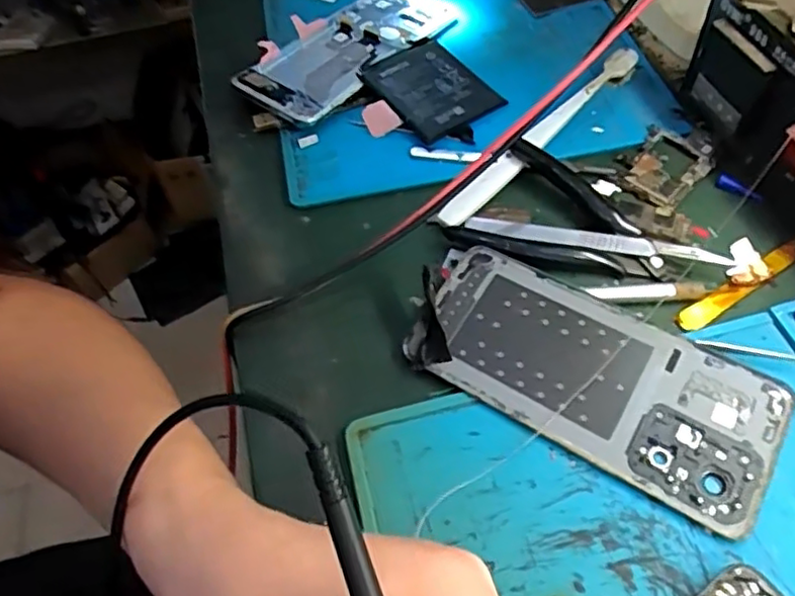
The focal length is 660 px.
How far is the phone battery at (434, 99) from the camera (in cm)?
42.1
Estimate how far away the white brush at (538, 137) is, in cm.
39.2
